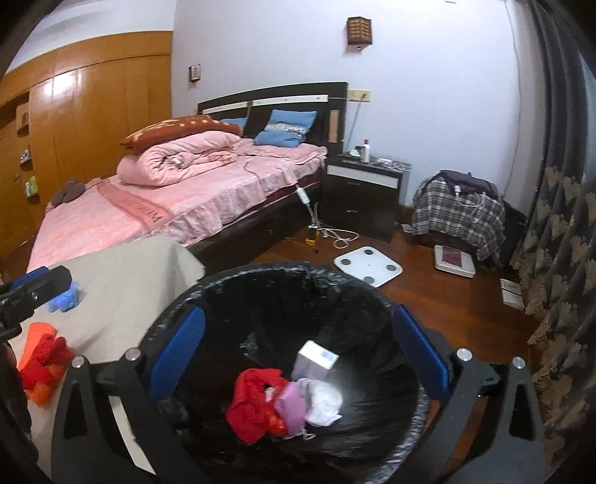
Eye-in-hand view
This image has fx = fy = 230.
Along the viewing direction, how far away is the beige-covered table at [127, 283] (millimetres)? approx. 334 mm
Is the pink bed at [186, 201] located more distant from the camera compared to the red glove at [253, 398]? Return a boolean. true
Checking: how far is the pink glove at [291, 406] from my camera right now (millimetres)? approx. 241 mm
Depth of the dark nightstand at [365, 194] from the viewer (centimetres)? approx. 133.4 cm
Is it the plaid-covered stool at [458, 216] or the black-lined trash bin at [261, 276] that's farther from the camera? the plaid-covered stool
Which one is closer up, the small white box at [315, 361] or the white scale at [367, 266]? the small white box
